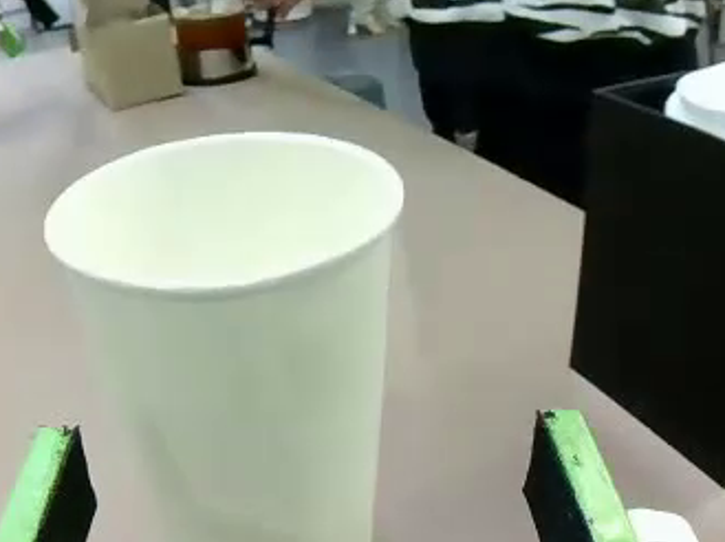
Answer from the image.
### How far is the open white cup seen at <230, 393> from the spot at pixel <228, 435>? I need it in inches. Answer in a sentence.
The vector from the open white cup seen at <230, 393> to the spot at pixel <228, 435> has a length of 0.5 inches.

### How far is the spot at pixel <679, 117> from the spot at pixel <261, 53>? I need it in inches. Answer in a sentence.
The vector from the spot at pixel <679, 117> to the spot at pixel <261, 53> has a length of 29.9 inches.

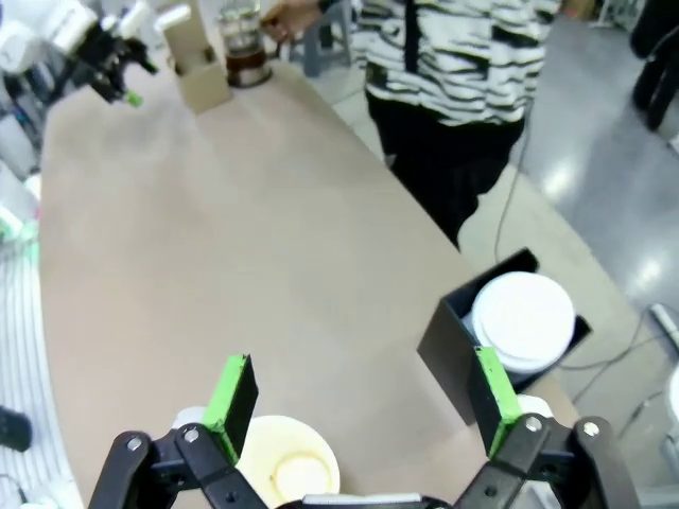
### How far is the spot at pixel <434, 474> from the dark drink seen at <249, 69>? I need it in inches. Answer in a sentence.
The vector from the spot at pixel <434, 474> to the dark drink seen at <249, 69> has a length of 30.1 inches.

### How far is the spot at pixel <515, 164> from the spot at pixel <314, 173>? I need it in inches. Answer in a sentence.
The vector from the spot at pixel <515, 164> to the spot at pixel <314, 173> has a length of 63.1 inches.

